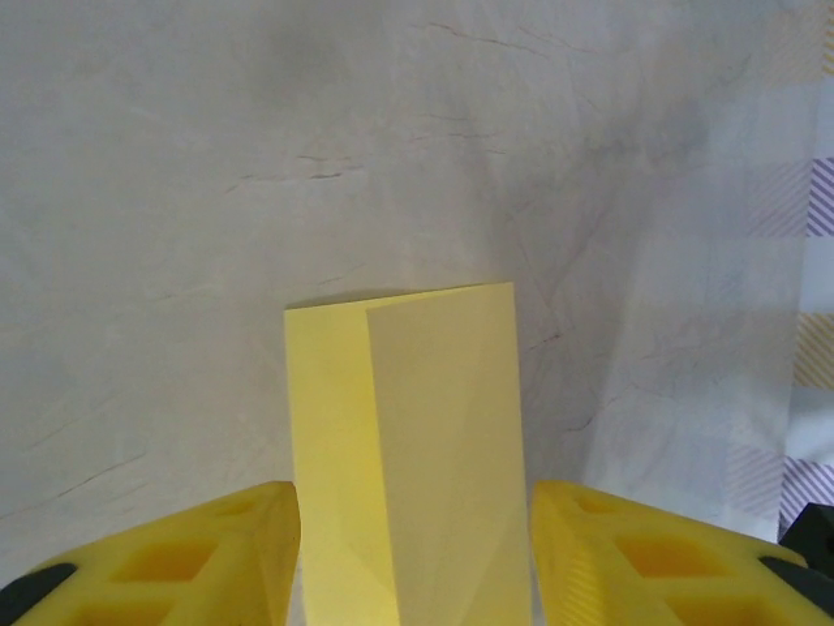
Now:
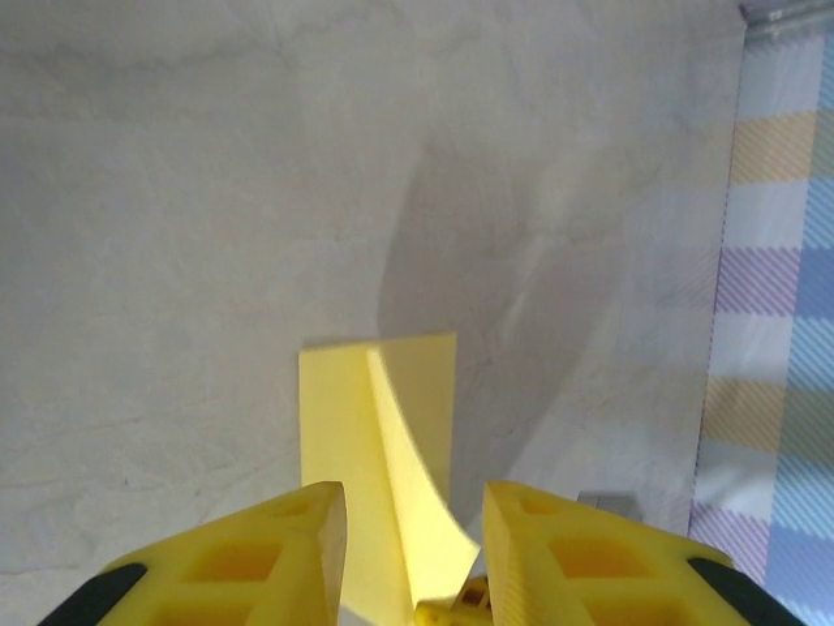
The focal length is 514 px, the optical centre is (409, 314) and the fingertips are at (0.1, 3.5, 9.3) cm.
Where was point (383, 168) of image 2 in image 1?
[385, 63]
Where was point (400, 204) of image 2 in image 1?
[416, 117]
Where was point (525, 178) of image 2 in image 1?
[590, 74]
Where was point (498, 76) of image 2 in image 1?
out of view
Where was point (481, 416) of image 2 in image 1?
[552, 407]
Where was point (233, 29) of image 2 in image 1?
out of view
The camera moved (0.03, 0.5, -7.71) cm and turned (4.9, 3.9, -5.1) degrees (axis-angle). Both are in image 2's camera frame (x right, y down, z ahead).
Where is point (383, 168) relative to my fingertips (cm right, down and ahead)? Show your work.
Same point in image 1: (385, 63)
Lens distortion: small
Corrected for the turn = (385, 63) rotated by (-4.9, -3.9, 5.1) degrees = (371, 112)
Shift in y = 112 - 168 = -56 px
Pixels from centre = 112 - 314 = -202 px
Depth = (focal length · move down - pixels from centre · move ahead) / shift = (514 · 0.5 - (-202) · (-7.71)) / (-56) = (257 - 1557.42) / (-56) = -1300.42 / (-56) = 23.2 cm
Right of the camera = (x - centre x) · depth / focal length = (383 - 409) · 23.2 / 514 = -1.2 cm
Down from the camera = (y - centre y) · depth / focal length = (168 - 314) · 23.2 / 514 = -6.6 cm
Offset = (right, down, depth) - fingertips = (-1.2, -6.6, 23.2) - (0.1, 3.5, 9.3) = (-1.3, -10.1, 13.9) cm
Would the fingertips close on that exact spot? no
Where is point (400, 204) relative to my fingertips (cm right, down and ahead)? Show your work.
Same point in image 1: (416, 117)
Lens distortion: small
Corrected for the turn = (416, 117) rotated by (-4.9, -3.9, 5.1) degrees = (396, 166)
Shift in y = 166 - 204 = -38 px
Pixels from centre = 166 - 314 = -148 px
Depth = (focal length · move down - pixels from centre · move ahead) / shift = (514 · 0.5 - (-148) · (-7.71)) / (-38) = (257 - 1141.08) / (-38) = -884.08 / (-38) = 23.3 cm
Right of the camera = (x - centre x) · depth / focal length = (400 - 409) · 23.3 / 514 = -0.4 cm
Down from the camera = (y - centre y) · depth / focal length = (204 - 314) · 23.3 / 514 = -5.0 cm
Offset = (right, down, depth) - fingertips = (-0.4, -5.0, 23.3) - (0.1, 3.5, 9.3) = (-0.5, -8.5, 14.0) cm
Would the fingertips close on that exact spot? no
